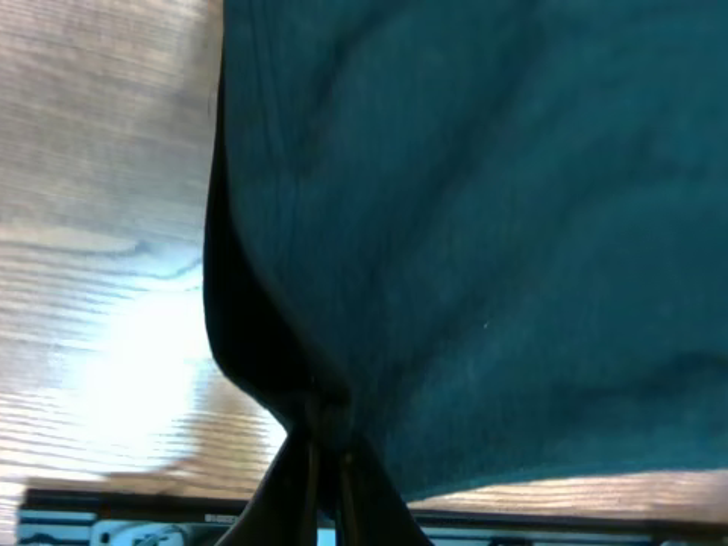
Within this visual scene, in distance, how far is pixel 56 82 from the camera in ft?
0.81

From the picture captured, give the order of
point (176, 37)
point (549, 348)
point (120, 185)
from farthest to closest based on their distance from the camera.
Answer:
1. point (549, 348)
2. point (120, 185)
3. point (176, 37)

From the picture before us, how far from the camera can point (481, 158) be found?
29.9cm

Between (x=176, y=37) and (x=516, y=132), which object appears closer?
(x=176, y=37)

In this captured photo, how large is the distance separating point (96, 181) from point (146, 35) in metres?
0.09

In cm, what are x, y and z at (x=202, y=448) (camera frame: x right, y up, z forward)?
(-12.0, -13.0, 35.8)

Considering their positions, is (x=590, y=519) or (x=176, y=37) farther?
(x=590, y=519)

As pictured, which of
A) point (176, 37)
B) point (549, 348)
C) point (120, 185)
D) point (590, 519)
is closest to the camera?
point (176, 37)

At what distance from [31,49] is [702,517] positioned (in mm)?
680

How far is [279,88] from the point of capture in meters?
0.26

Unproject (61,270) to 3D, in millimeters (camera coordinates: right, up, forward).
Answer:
(-183, 1, 285)

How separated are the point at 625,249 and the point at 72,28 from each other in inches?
13.93

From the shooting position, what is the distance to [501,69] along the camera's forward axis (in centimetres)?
28.3

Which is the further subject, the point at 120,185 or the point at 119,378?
the point at 119,378

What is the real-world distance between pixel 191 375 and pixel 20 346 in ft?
0.36

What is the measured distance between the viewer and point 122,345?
0.31 meters

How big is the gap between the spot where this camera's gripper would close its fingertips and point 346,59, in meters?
0.23

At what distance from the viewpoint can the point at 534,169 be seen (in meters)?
0.31

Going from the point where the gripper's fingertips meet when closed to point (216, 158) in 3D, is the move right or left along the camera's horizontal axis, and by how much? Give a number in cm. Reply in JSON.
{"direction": "left", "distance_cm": 7.7}

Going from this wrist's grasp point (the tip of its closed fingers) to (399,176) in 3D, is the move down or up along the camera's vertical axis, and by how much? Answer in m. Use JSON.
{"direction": "up", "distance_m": 0.090}

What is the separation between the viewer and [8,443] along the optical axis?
1.053ft

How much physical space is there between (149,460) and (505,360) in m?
0.27

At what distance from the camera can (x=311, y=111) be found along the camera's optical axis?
0.885 feet

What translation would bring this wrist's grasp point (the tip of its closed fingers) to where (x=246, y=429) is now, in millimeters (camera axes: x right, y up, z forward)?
(-80, -83, 265)

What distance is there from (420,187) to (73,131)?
198mm

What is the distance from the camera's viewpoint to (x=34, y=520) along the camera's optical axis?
34.4cm

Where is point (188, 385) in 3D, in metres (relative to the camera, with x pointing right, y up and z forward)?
(-0.122, -0.079, 0.335)
